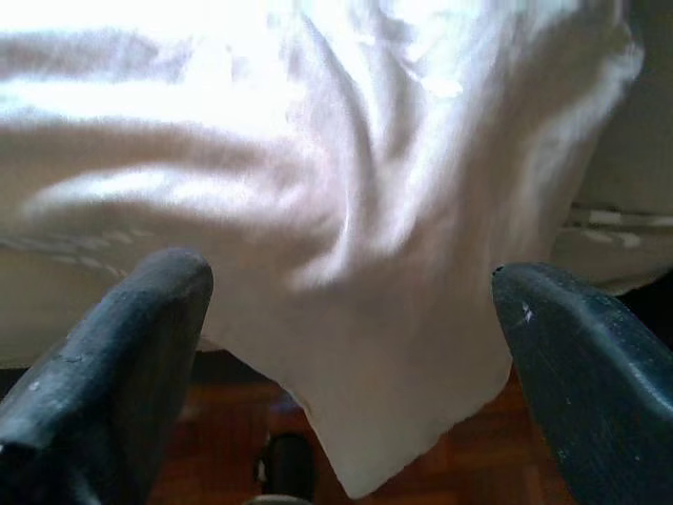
Am I right that point x=89, y=459 is closer to the camera than point x=99, y=188, or not? Yes
Is the camera closer to point x=227, y=139 than to point x=258, y=466? Yes
how far away is point x=227, y=139 from point x=332, y=238
(in cm) Reply in plain English. Measured in 3D, the distance from point x=332, y=238 to point x=227, y=139 is 4.9 centimeters.
camera to point x=318, y=196 distance pls
(in cm) Reply in plain English. The estimated depth of point x=318, y=196 from the camera is 14.3 centimeters.
Depth of point x=332, y=238 from the viewer? (in cm) Reply in plain English. Point x=332, y=238 appears at a camera distance of 14.5 centimeters.
Estimate depth: point x=144, y=190. (in cm) Reply in plain English. Point x=144, y=190 sits 14.5 centimeters from the camera.
need distance point x=144, y=190 to point x=258, y=466
(in cm) Reply in plain English. Point x=258, y=466 lies at a distance from point x=144, y=190 of about 62.1 centimeters.
